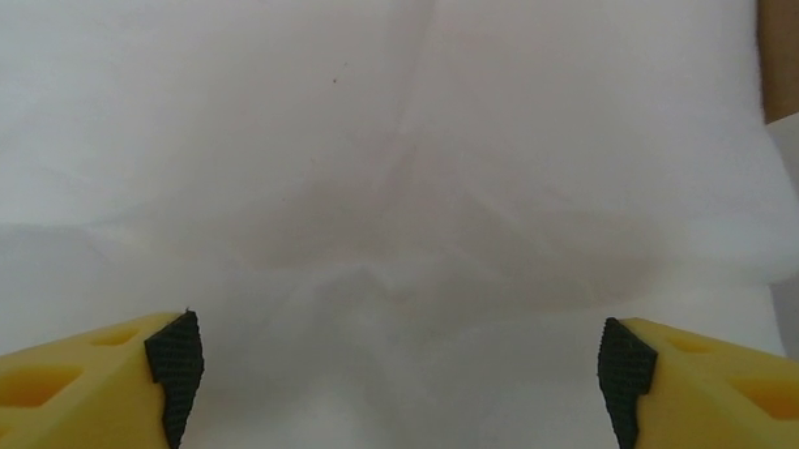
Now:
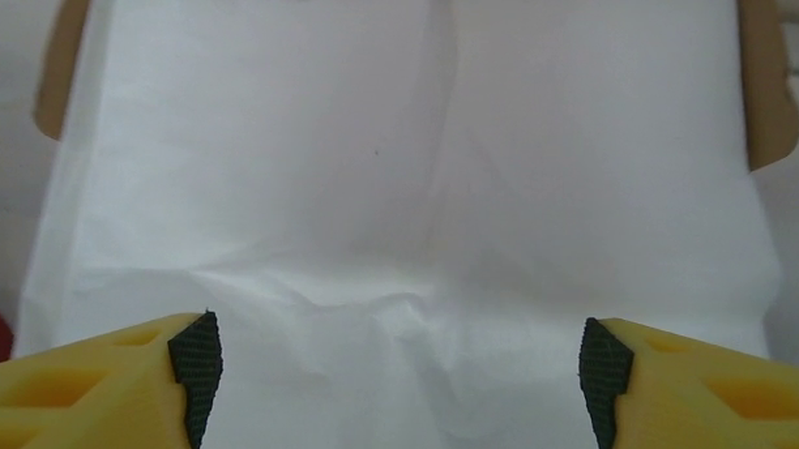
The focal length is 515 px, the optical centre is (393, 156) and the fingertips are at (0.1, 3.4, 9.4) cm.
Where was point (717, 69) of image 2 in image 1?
[732, 9]
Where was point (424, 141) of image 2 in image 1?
[397, 77]
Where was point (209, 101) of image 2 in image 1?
[120, 16]
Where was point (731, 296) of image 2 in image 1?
[745, 266]
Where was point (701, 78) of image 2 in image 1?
[714, 19]
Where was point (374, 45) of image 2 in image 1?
out of view
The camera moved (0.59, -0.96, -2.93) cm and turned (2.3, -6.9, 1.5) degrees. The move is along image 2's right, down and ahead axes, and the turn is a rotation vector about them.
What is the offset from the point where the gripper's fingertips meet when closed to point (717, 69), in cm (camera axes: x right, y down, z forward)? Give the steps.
Same point in image 1: (732, 9)
Lens distortion: small
Corrected for the turn = (732, 9) rotated by (-2.3, 6.9, -1.5) degrees = (820, 8)
Parallax in x = 820 - 717 = 103 px
Pixels from centre = 820 - 393 = 427 px
Depth = (focal length * move right - pixels from centre * move ahead) / parallax = (515 * 0.59 - 427 * (-2.93)) / 103 = (303.85 - (-1251.11)) / 103 = 1554.96 / 103 = 15.1 cm
Right of the camera: about 9.7 cm
Down from the camera: about -2.6 cm
Offset = (right, down, depth) - fingertips = (9.7, -2.6, 15.1) - (0.1, 3.4, 9.4) = (9.6, -6.0, 5.7) cm
Between the fingers? no
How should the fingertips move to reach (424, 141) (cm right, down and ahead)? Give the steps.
Same point in image 1: (397, 77)
Lens distortion: small
Corrected for the turn = (397, 77) rotated by (-2.3, 6.9, -1.5) degrees = (457, 97)
Parallax in y = 97 - 141 = -44 px
Pixels from centre = 97 - 156 = -59 px
Depth = (focal length * move down - pixels from centre * move ahead) / parallax = (515 * (-0.96) - (-59) * (-2.93)) / (-44) = (-494.4 - 172.87) / (-44) = -667.27 / (-44) = 15.2 cm
Right of the camera = (x - centre x) * depth / focal length = (424 - 393) * 15.2 / 515 = 0.9 cm
Down from the camera = (y - centre y) * depth / focal length = (141 - 156) * 15.2 / 515 = -0.4 cm
Offset = (right, down, depth) - fingertips = (0.9, -0.4, 15.2) - (0.1, 3.4, 9.4) = (0.8, -3.8, 5.8) cm
Between the fingers? no
